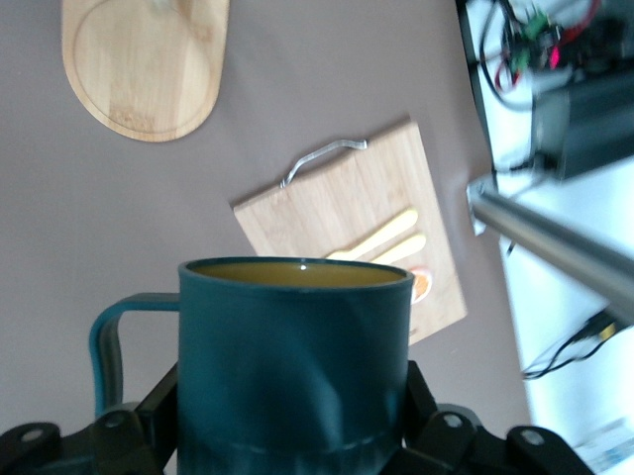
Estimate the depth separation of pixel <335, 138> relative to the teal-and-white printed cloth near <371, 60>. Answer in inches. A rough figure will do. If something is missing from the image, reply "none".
none
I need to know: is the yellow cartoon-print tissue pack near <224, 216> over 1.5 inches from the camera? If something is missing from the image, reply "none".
none
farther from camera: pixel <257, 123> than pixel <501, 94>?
No
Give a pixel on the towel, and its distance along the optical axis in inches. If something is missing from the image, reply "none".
none
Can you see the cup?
Yes
